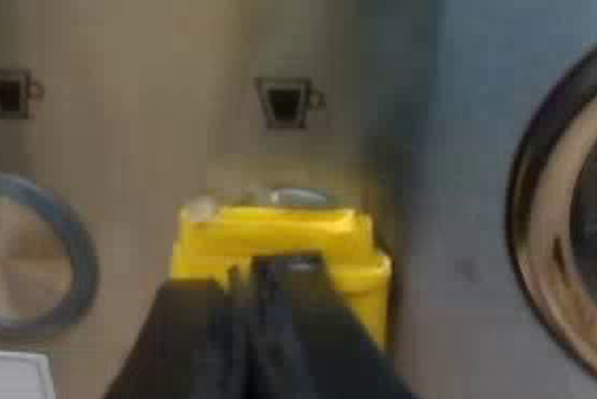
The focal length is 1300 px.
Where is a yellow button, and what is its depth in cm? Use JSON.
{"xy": [318, 240], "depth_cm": 12.0}
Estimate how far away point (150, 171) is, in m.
0.125
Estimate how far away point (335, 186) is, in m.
0.121
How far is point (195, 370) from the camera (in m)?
0.096
